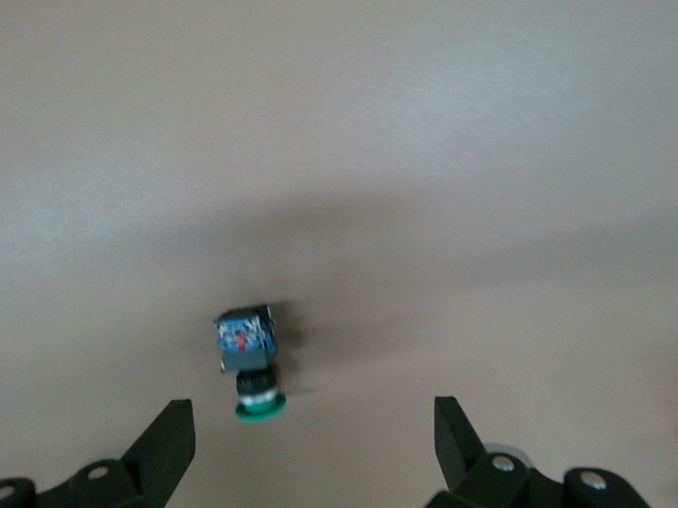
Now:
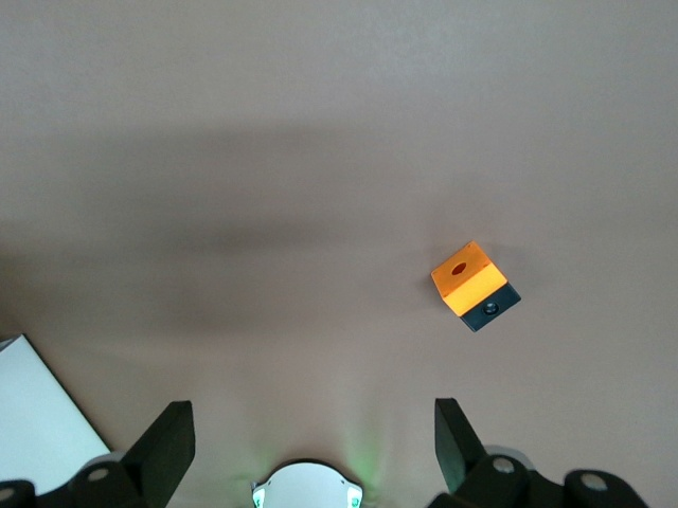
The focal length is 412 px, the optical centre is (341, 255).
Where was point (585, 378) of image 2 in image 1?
out of view
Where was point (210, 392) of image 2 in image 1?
out of view
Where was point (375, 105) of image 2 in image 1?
[541, 212]
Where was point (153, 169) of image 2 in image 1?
[201, 372]
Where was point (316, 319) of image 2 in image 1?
out of view
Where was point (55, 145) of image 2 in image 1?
[67, 359]
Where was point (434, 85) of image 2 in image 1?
[644, 158]
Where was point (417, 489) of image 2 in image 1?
out of view
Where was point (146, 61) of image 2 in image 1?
[172, 222]
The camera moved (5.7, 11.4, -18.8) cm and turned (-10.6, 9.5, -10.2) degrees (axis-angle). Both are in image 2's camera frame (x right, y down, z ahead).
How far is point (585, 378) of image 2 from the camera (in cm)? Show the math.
Match in image 1: out of view, so can't triangulate
Estimated depth ≈ 62.8 cm
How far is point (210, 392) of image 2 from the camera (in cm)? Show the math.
Match in image 1: out of view, so can't triangulate
Estimated depth ≈ 63.6 cm
